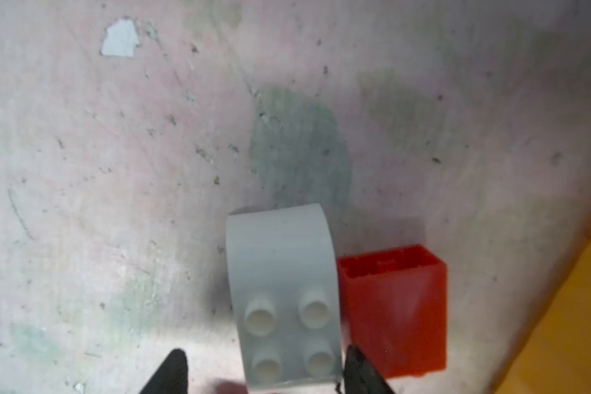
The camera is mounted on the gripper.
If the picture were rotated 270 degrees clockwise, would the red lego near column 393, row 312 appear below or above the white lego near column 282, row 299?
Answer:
Above
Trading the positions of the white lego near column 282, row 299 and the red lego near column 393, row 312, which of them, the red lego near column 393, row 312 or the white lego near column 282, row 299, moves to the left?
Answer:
The red lego
